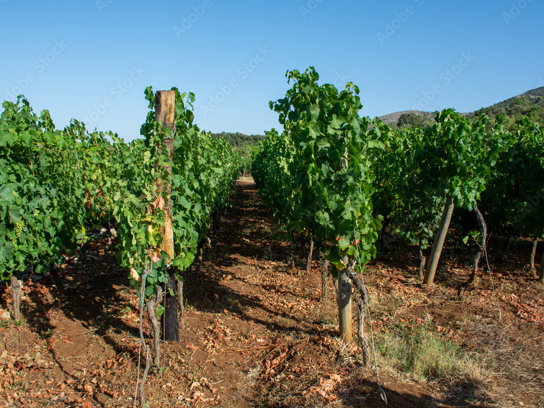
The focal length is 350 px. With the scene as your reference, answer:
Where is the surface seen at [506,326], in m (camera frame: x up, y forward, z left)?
(-1.84, 5.22, -3.52)

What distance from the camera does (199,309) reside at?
225 inches

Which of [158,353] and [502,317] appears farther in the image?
[502,317]

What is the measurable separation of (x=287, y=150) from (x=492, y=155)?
4.66m

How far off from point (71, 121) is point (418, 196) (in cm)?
878

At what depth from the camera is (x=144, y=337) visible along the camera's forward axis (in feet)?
15.4

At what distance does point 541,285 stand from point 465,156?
3.17m

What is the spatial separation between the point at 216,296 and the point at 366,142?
381cm

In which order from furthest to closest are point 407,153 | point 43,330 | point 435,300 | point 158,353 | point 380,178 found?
point 380,178 → point 407,153 → point 435,300 → point 43,330 → point 158,353

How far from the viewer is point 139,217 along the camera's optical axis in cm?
381

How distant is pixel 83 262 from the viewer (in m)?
7.64

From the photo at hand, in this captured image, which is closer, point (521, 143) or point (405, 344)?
point (405, 344)

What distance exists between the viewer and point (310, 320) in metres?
5.47

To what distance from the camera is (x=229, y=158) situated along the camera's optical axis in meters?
15.7

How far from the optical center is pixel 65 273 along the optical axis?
718 cm

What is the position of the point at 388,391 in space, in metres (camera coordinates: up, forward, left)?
(-1.94, 3.60, -1.21)

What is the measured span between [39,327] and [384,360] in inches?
188

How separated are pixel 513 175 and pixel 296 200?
5.78 meters

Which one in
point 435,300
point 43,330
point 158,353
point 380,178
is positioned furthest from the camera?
point 380,178

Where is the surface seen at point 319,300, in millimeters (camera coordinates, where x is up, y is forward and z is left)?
(-1717, 6213, -844)

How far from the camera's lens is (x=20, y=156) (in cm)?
517

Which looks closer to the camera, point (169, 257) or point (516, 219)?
point (169, 257)

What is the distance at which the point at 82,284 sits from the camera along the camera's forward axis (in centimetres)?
655
